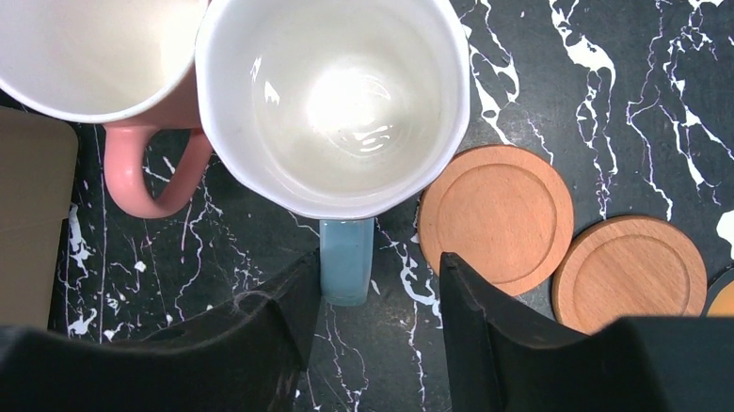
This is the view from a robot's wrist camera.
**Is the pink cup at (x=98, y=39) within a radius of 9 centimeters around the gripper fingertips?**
no

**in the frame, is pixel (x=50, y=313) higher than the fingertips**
No.

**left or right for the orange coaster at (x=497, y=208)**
Right, I think.

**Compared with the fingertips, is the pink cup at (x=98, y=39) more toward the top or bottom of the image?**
The pink cup at (x=98, y=39) is nearer the top of the image than the fingertips.

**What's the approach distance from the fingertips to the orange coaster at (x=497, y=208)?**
Still 6.9 centimeters.

